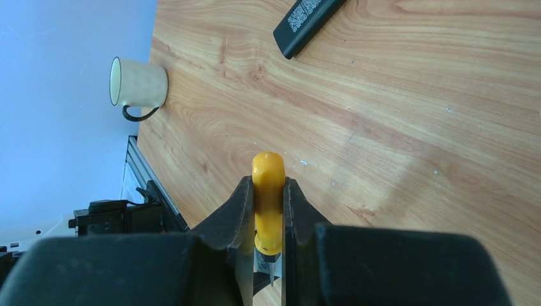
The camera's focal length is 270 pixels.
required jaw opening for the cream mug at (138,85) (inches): 4
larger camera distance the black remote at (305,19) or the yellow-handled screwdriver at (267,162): black remote
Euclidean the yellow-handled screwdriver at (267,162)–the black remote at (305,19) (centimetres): 18
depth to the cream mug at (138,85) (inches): 19
